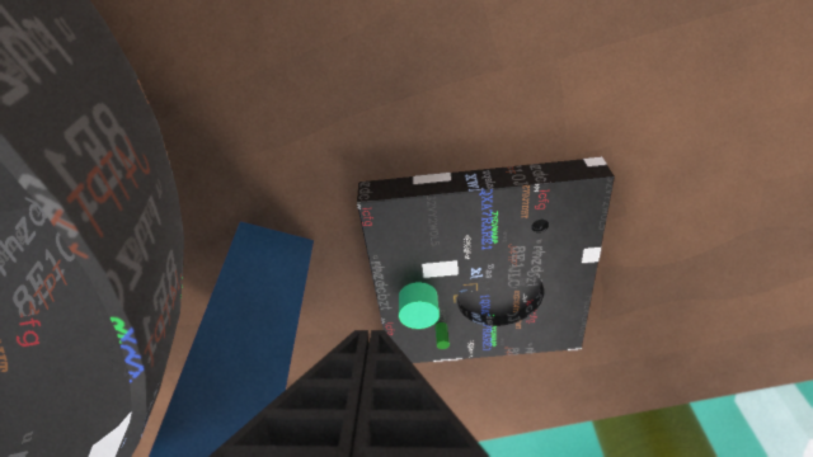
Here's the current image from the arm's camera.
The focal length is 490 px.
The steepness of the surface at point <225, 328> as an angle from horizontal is 90°.
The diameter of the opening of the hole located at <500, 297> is 0.04 m.
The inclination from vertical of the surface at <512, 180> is 1°.
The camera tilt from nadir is 39°.
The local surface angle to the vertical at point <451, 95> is 90°.
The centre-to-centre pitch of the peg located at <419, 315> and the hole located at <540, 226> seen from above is 0.06 m.
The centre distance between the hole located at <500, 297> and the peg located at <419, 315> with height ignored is 0.04 m.
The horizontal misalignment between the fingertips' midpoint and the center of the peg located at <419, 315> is 0.06 m.
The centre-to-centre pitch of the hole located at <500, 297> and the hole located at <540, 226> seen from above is 0.04 m.
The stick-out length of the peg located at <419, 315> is 0.01 m.
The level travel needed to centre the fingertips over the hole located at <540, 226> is 0.06 m.
